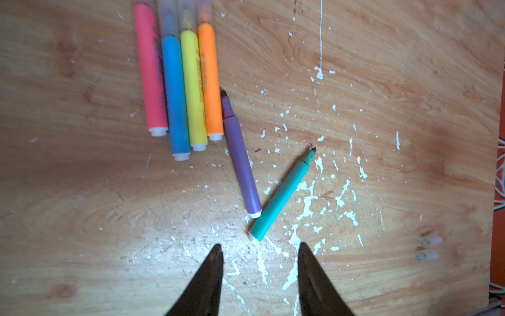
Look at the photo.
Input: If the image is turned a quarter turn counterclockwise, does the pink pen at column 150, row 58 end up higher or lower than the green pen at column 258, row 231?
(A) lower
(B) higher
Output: A
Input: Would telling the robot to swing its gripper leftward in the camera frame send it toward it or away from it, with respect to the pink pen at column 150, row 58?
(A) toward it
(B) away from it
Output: A
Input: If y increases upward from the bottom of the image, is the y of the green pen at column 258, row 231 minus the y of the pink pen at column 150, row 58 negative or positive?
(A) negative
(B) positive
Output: A
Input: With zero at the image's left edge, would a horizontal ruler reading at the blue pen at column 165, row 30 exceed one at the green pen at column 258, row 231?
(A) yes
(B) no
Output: B
